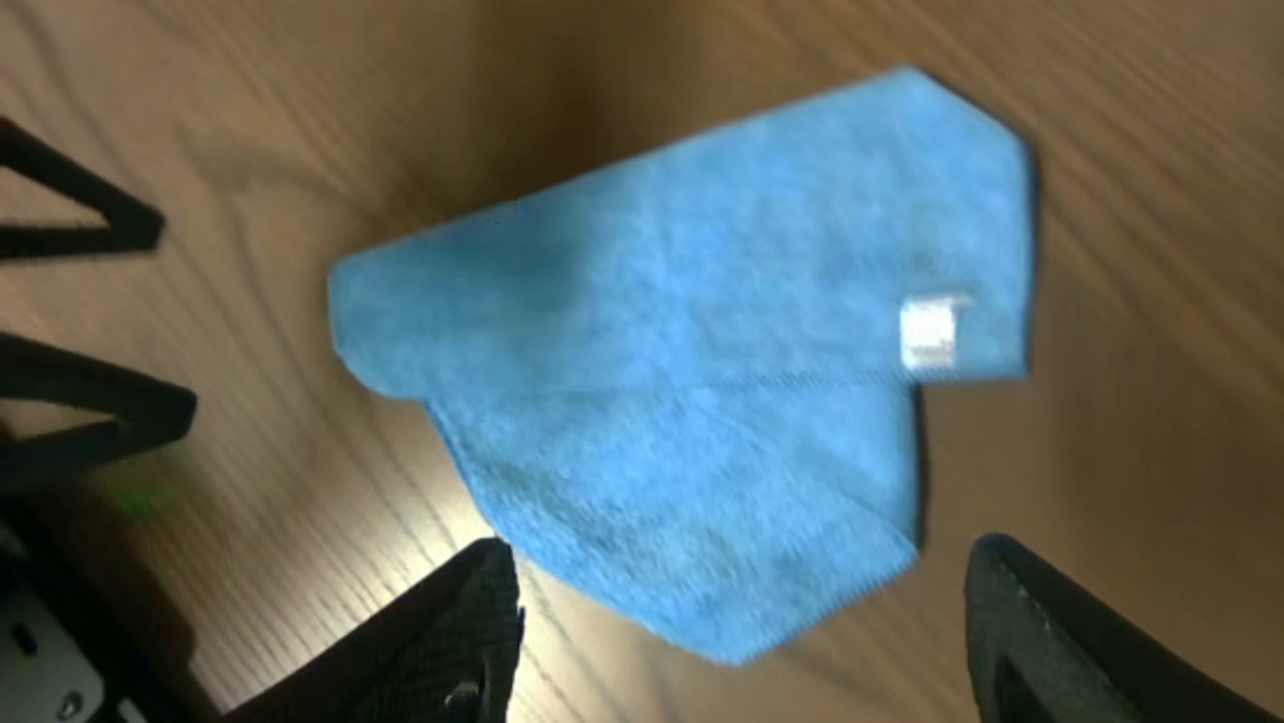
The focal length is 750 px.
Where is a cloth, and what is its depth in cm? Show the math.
Pixel: (638, 329)
Endpoints: (469, 487), (1031, 289)
Span in pixels = sqrt((1031 - 469)^2 + (487 - 289)^2) = 596 px
Actual span ≈ 24.7 cm
Depth = focal length * actual span / span in pixels = 750 * 24.7 / 596 = 31.1 cm
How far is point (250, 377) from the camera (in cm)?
34.2
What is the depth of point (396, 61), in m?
0.361
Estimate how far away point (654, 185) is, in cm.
33.4
